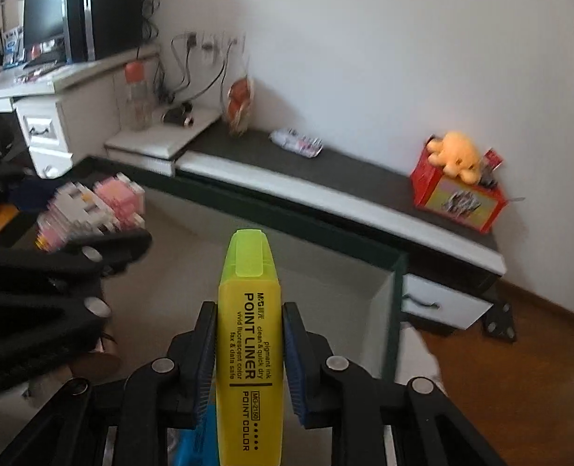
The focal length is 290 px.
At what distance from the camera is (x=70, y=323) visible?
0.192 feet

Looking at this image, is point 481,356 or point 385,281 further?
point 481,356

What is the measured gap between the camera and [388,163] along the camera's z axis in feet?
3.529

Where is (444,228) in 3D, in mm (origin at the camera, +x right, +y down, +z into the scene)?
(533, -18, 867)

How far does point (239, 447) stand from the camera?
8.0 cm

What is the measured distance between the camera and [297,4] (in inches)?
29.74

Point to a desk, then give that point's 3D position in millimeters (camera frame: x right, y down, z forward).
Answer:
[56, 78], at (-660, -475, 559)

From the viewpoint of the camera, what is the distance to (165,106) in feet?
3.426

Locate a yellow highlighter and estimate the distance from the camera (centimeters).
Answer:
(250, 354), 9.5 centimeters

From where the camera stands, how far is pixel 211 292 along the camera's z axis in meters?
0.203

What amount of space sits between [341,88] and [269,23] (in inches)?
13.66

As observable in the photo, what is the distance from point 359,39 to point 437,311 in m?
1.008

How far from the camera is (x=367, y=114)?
972 millimetres

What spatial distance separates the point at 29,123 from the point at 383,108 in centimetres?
125.9

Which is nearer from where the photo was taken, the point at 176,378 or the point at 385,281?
the point at 176,378

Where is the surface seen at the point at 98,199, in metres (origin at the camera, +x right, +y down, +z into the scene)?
(-0.086, -0.016, 0.113)

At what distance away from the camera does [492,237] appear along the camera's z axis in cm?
89.6

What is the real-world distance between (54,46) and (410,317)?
2.102 m

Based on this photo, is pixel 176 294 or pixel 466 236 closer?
pixel 176 294
